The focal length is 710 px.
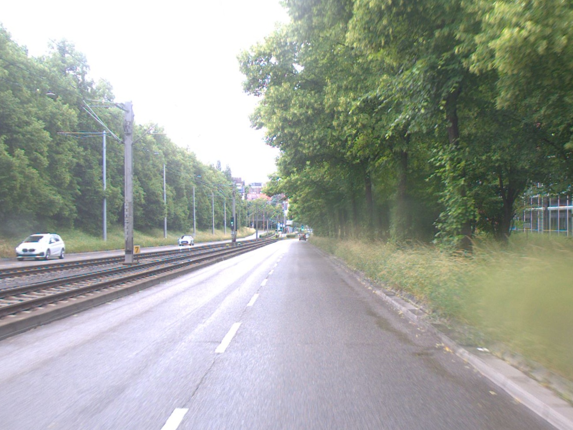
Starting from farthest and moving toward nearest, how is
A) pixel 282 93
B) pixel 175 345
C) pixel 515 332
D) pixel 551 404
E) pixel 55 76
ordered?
pixel 55 76 > pixel 282 93 > pixel 175 345 > pixel 515 332 > pixel 551 404

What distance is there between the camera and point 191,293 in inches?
714

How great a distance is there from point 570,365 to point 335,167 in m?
32.4

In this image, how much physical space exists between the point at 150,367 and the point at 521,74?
8089 millimetres

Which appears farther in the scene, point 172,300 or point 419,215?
point 419,215

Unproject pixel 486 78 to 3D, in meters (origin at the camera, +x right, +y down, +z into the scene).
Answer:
(4.06, -2.63, 14.34)

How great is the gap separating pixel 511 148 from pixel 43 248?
1186 inches

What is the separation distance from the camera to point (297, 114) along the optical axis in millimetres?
23963

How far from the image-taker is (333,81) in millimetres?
25755

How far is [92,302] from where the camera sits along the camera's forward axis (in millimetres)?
14418

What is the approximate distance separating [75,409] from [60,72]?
215 feet

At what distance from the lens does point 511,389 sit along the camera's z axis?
7060 mm

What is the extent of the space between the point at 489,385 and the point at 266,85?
20.1 m

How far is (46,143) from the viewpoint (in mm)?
55171

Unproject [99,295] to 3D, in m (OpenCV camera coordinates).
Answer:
(-4.00, 1.64, 15.44)

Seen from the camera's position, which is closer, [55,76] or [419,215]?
[419,215]

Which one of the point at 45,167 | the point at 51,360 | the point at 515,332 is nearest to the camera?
the point at 515,332

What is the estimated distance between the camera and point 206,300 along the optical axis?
53.6 feet

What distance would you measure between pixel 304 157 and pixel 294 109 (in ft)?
40.8

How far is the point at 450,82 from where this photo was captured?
1423 cm

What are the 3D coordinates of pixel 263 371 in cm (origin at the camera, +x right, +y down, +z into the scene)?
(-26, 168, 804)

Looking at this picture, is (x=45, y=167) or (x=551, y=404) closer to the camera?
(x=551, y=404)

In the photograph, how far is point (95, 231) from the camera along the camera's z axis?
239 feet
